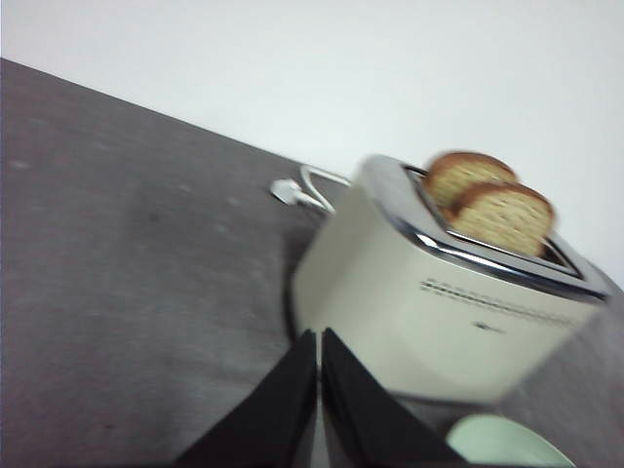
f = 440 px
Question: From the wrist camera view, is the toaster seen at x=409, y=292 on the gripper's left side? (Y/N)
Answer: N

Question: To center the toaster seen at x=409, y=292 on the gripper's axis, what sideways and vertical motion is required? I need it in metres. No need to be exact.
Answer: Right 0.07 metres; down 0.09 metres.

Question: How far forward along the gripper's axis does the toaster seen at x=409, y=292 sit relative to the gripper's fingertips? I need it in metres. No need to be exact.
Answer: Approx. 0.20 metres.

